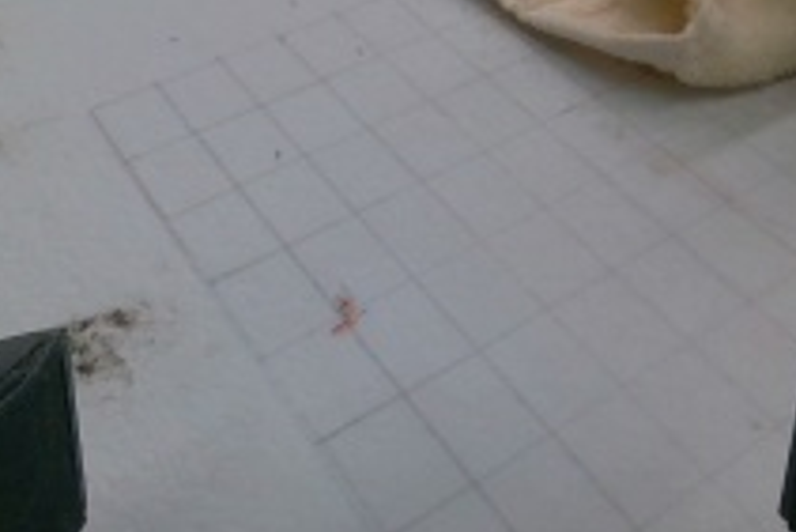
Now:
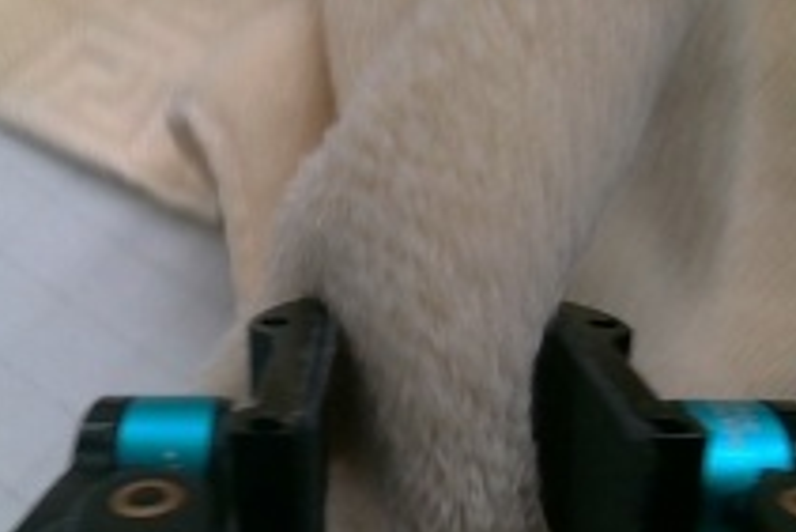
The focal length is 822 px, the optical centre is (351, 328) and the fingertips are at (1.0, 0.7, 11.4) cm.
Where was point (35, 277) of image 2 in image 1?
[517, 181]
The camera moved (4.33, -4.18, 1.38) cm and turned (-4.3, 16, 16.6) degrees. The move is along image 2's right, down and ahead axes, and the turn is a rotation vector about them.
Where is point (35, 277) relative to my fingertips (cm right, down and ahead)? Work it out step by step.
Match in image 1: (517, 181)
Lens distortion: small
Corrected for the turn = (517, 181) rotated by (4.3, -16, -16.6) degrees = (231, 110)
Parallax in x = 231 - 35 = 196 px
Pixels from centre = 231 - 351 = -120 px
Depth = (focal length × move right - pixels from centre × move ahead) / parallax = (822 × 4.33 - (-120) × 1.38) / 196 = (3559.26 - (-165.6)) / 196 = 3724.86 / 196 = 19.0 cm
Right of the camera = (x - centre x) × depth / focal length = (35 - 351) × 19.0 / 822 = -7.3 cm
Down from the camera = (y - centre y) × depth / focal length = (277 - 328) × 19.0 / 822 = -1.2 cm
From the fingertips = (right, down, depth) - fingertips = (-7.3, -1.2, 19.0) - (1.0, 0.7, 11.4) = (-8.3, -1.9, 7.6) cm
If I closed now, would that point be between the fingertips? no
